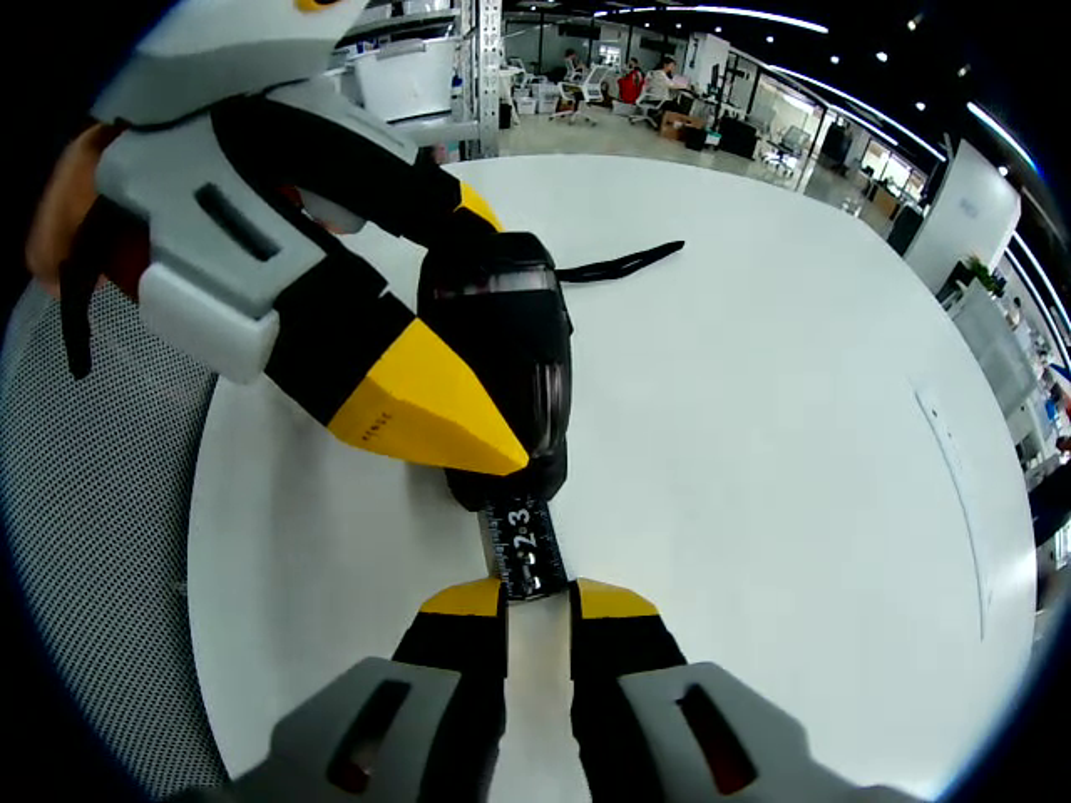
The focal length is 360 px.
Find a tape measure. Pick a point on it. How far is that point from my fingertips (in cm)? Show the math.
Where the fingertips would meet: at (550, 575), depth ≈ 12.5 cm
Tape measure: at (519, 522), depth ≈ 12.6 cm
Ahead = object depth - fingertip depth = 12.6 - 12.5 = 0.1 cm
Right of the fingertips ≈ -1.2 cm
Down from the fingertips ≈ -2.2 cm
Total distance = sqrt(ahead^2 + right^2 + down^2) = sqrt(0.1^2 + (-1.2)^2 + (-2.2)^2) = 2.5 cm
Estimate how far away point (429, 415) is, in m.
0.068
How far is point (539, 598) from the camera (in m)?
0.118
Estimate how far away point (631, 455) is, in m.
0.156
